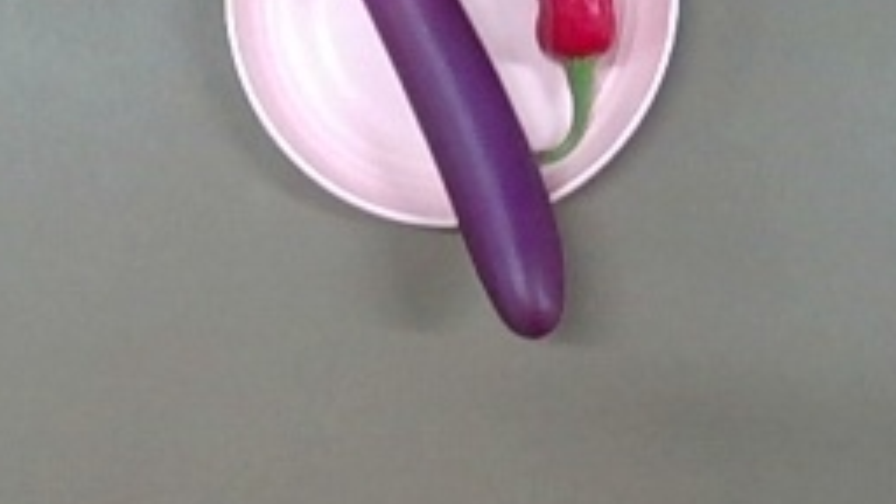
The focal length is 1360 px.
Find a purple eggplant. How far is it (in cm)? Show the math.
Position in the image: (449, 78)
Edges: (396, 69), (473, 35)
Span in the image = √((473 - 396)² + (69 - 35)²) = 84 px
Actual span ≈ 3.5 cm
Depth = focal length · actual span / span in the image = 1360 · 3.5 / 84 = 56.7 cm
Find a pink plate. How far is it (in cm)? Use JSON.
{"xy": [309, 54], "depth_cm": 61.1}
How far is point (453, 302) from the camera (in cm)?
64.0
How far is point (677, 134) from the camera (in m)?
0.628
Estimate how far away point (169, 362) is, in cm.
64.4
